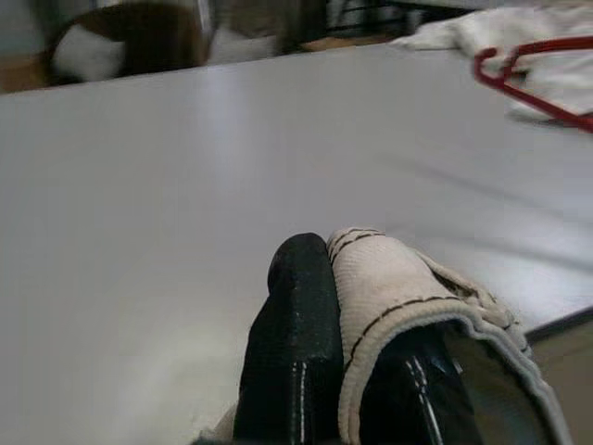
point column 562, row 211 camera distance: 26.3 cm
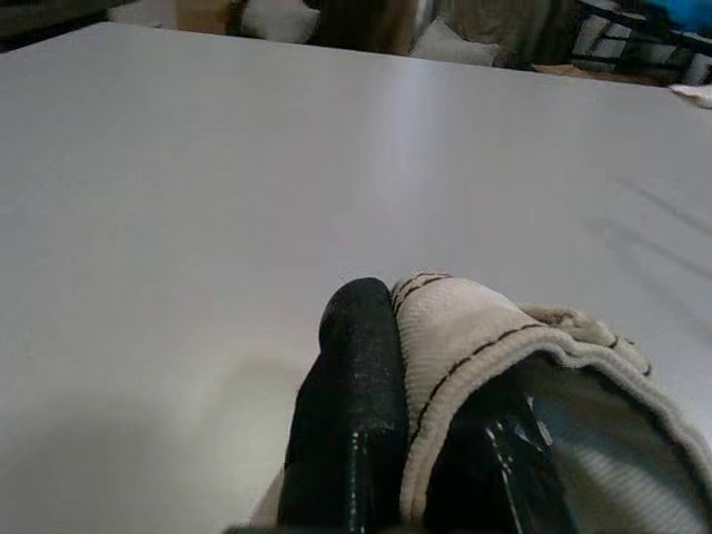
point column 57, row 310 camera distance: 18.8 cm
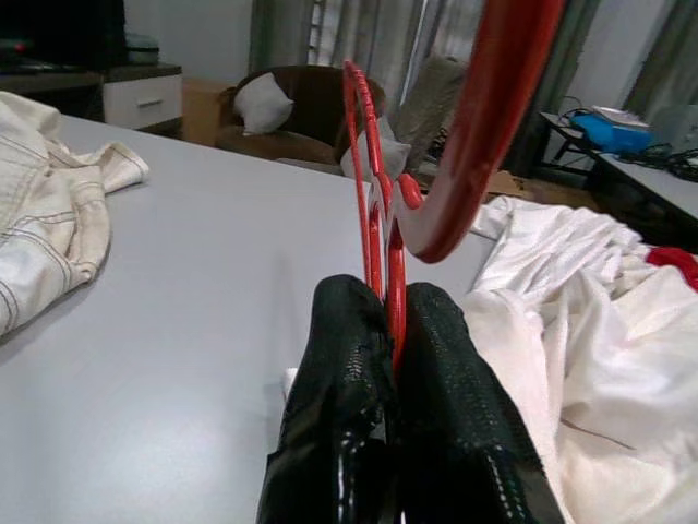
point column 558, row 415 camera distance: 23.1 cm
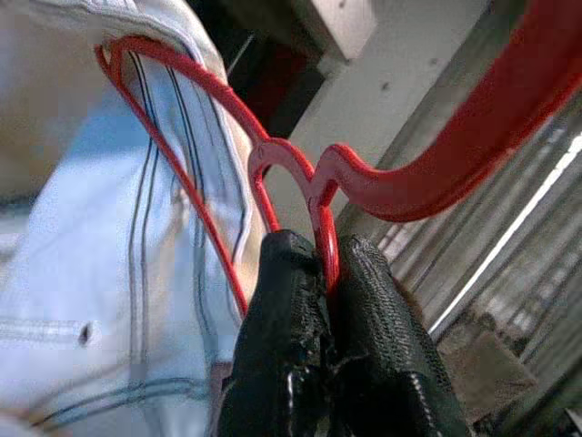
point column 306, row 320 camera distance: 6.2 cm
